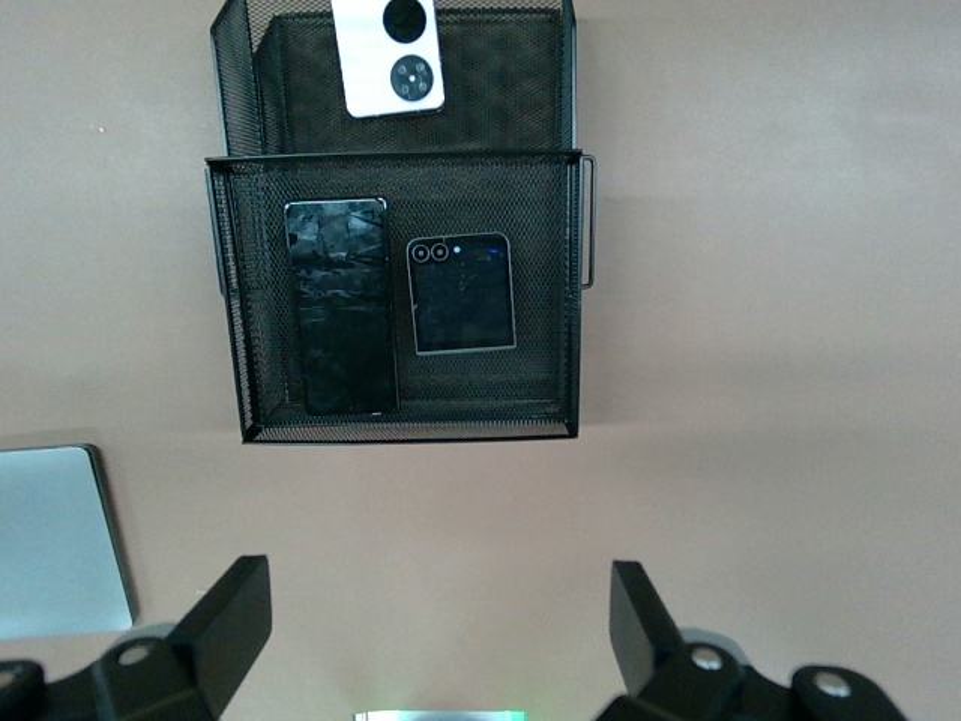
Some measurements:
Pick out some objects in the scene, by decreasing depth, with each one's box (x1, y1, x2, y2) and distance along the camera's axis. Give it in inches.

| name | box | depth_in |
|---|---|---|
| silver laptop | [0, 446, 134, 640] | 24.0 |
| black mesh tray | [207, 152, 586, 442] | 20.5 |
| black mesh tray | [212, 0, 575, 156] | 19.8 |
| white smartphone | [332, 0, 444, 119] | 16.7 |
| black smartphone | [407, 233, 517, 354] | 16.0 |
| black smartphone | [285, 198, 398, 415] | 16.0 |

